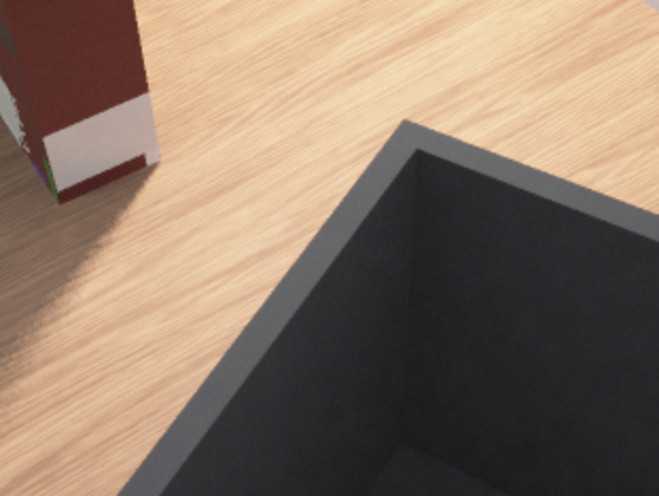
Measured from the camera, the spot at (172, 140) is 0.629 meters away.
For the spot at (636, 471) versus the spot at (501, 160), closer to the camera is the spot at (501, 160).
Along the camera's viewing axis, the spot at (354, 384) is 0.424 meters out.
Of the spot at (337, 492) and the spot at (58, 403), the lower depth value goes to the spot at (337, 492).
The spot at (337, 492) lies at a distance from the spot at (365, 140) of about 0.218 meters.
A string stretched from the spot at (636, 471) to the spot at (501, 160) would measure 0.130 meters.
